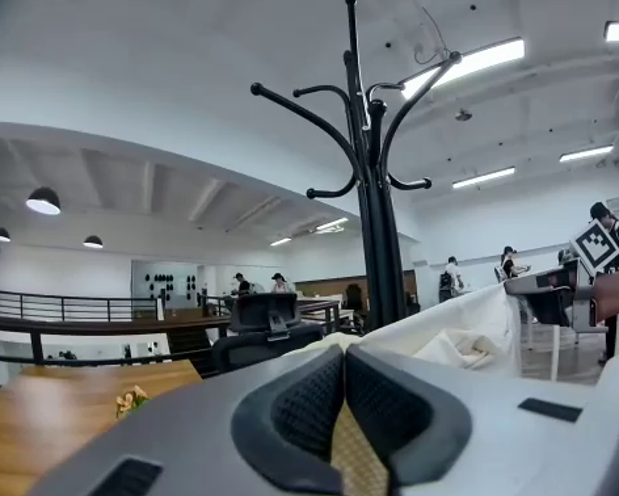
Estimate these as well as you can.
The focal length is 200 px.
depth reading for point [419, 176] ... 3.8 meters
depth of point [176, 127] ... 1.2 meters
point [337, 286] depth ... 6.0 meters
point [369, 186] ↔ point [434, 257] distance ... 5.1 meters
point [434, 257] camera range ... 4.3 meters
more distant of point [262, 156] / point [304, 185] ... point [304, 185]
